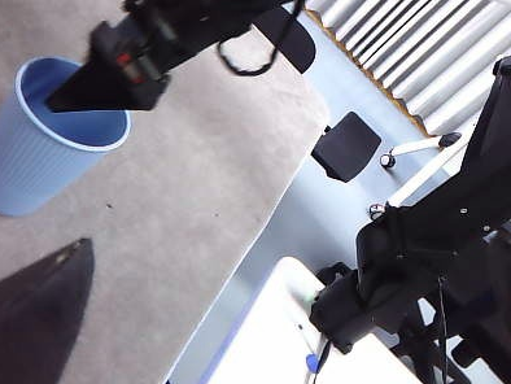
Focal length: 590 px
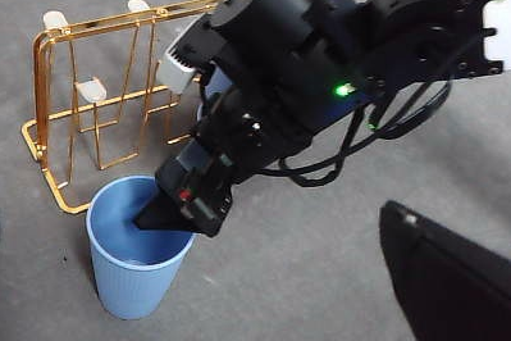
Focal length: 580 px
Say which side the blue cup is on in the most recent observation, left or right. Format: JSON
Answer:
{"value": "left"}
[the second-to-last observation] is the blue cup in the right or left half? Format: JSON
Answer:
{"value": "left"}
